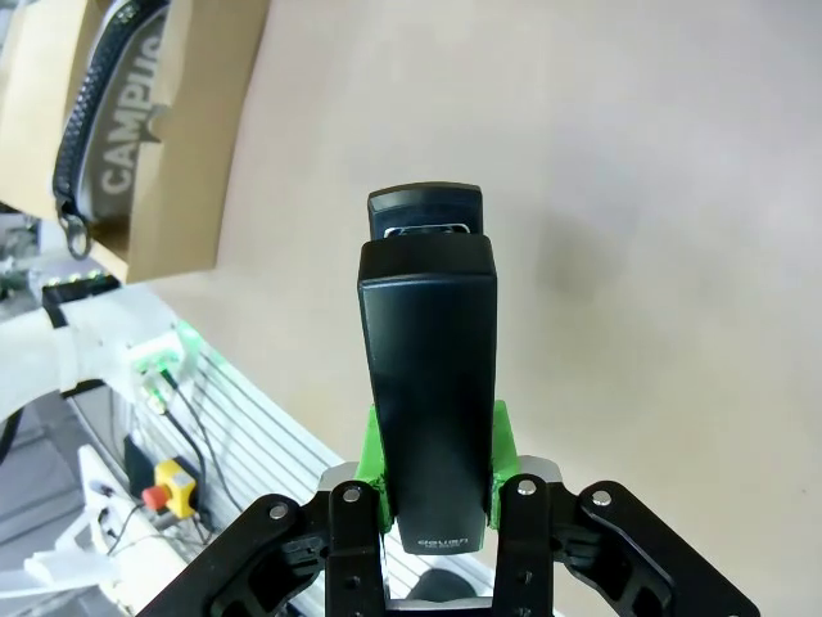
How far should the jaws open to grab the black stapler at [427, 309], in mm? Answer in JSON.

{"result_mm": 28}

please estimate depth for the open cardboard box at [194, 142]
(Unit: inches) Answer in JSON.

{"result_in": 11.7}

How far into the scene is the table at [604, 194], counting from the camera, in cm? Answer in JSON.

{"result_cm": 22.0}

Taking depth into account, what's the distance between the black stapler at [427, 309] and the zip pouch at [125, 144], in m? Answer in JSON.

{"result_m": 0.380}

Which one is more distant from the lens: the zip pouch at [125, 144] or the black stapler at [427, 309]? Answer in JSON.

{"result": "zip pouch"}

